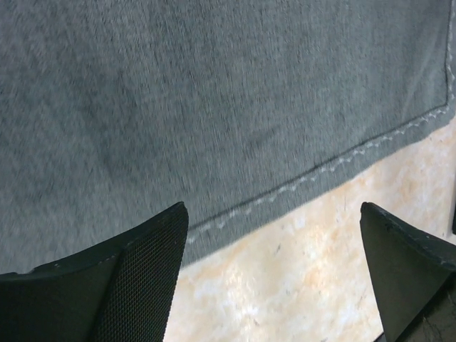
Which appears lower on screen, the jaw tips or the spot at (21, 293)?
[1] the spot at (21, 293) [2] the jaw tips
1

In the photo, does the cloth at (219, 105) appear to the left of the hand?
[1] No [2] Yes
2

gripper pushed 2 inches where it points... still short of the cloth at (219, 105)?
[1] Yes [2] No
1

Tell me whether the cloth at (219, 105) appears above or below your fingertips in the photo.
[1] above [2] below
1

